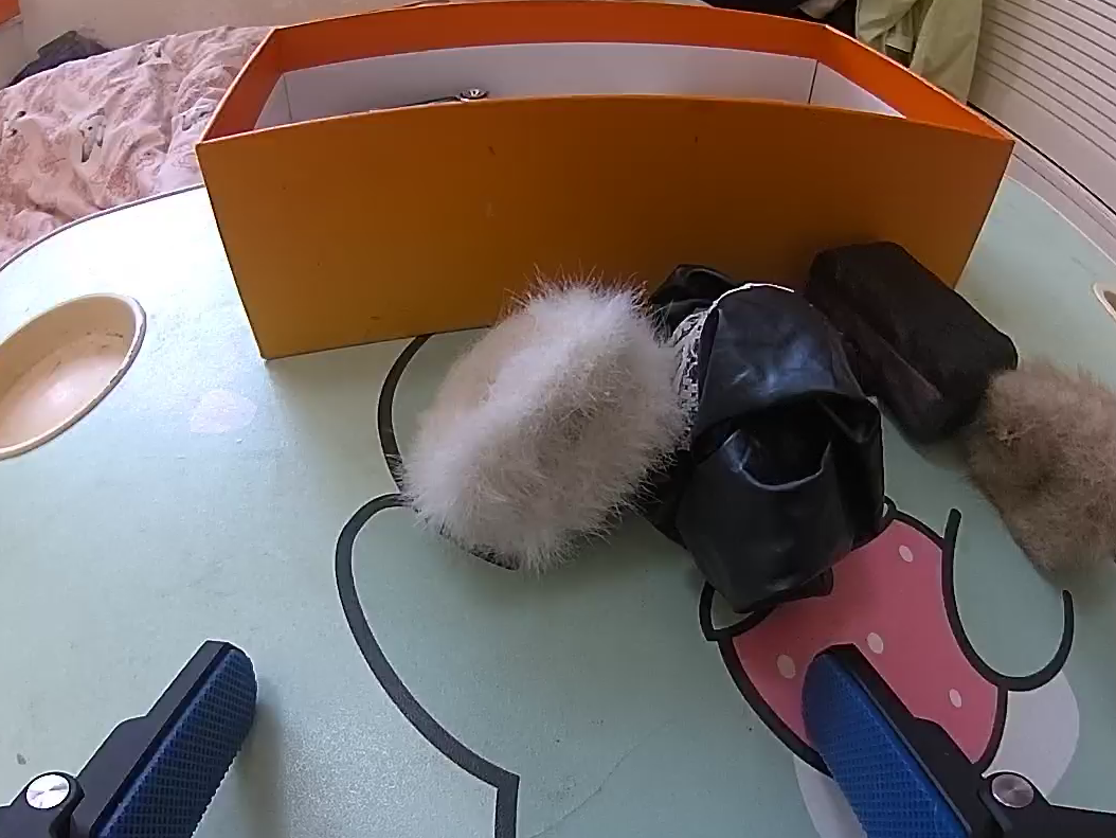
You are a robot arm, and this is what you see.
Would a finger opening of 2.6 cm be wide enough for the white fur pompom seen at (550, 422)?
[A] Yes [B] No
[B] No

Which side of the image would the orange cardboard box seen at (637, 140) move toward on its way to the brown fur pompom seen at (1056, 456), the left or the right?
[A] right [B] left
[A] right

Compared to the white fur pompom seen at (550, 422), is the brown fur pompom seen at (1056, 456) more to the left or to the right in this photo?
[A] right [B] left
[A] right

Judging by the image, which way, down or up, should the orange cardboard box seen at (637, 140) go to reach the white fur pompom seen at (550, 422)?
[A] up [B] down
[B] down

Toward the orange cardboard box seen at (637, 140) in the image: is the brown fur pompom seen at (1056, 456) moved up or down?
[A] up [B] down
[A] up

